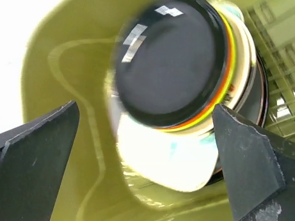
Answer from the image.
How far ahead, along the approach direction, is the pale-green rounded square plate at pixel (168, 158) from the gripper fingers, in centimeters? Roughly 3.1 centimeters.
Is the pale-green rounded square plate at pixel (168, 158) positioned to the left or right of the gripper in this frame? Right.
